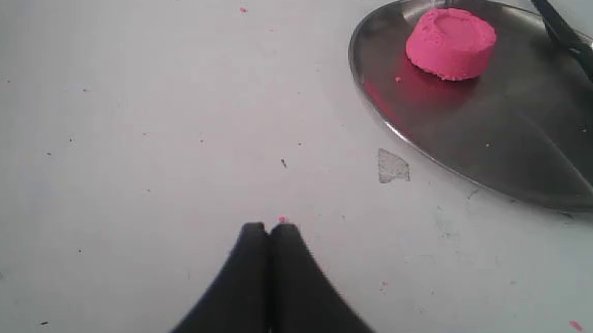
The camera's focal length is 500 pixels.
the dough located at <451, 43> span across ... 6 centimetres
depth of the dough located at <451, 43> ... 40 centimetres
